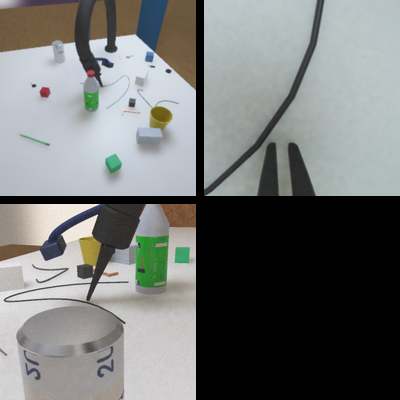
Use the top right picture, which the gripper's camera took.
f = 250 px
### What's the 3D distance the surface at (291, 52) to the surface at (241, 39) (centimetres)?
2.1 cm

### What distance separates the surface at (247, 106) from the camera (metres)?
0.100 m

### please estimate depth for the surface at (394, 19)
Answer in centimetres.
10.9 cm

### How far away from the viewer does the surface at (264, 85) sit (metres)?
0.100 m

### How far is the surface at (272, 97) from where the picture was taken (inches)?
4.0 in

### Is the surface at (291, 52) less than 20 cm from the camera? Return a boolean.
True

